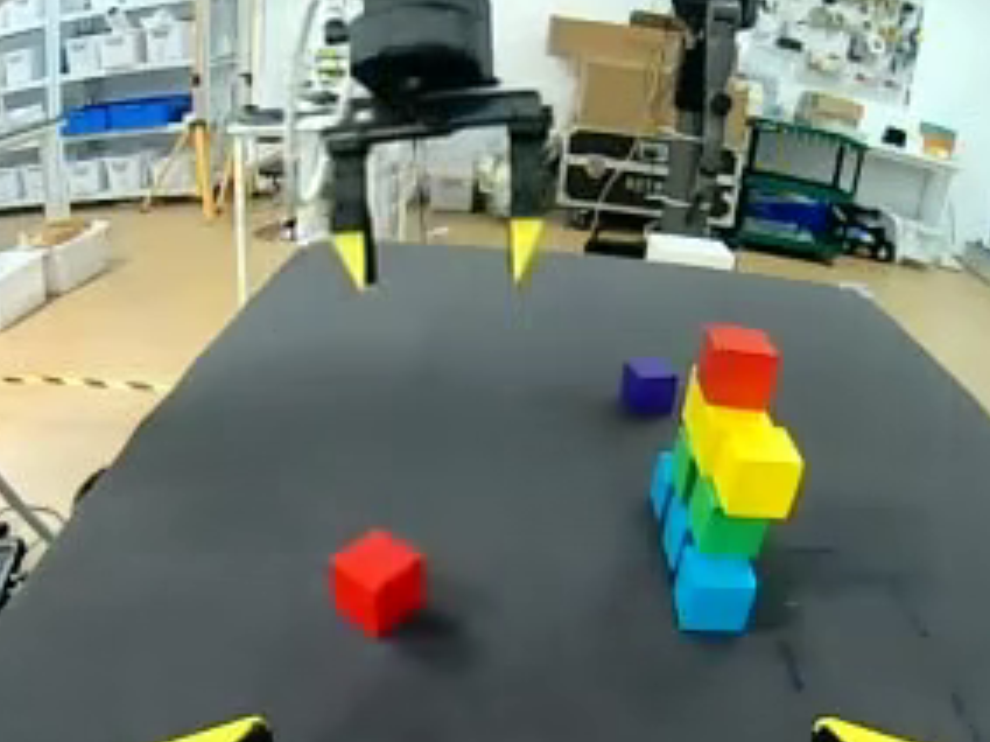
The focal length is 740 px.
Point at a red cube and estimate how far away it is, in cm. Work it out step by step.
Pixel: (379, 582)
Opposite edges: (347, 549), (412, 613)
Span in pixels = sqrt((412 - 347)^2 + (613 - 549)^2) = 91 px
Real span ≈ 4.1 cm
Distance = focal length * real span / span in pixels = 740 * 4.1 / 91 = 33.3 cm
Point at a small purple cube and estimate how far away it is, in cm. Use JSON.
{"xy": [652, 383], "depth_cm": 50.8}
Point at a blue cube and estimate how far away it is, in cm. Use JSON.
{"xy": [711, 593], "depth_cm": 32.9}
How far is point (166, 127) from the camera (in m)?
3.608
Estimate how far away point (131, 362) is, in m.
2.134
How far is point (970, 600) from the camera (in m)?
0.375
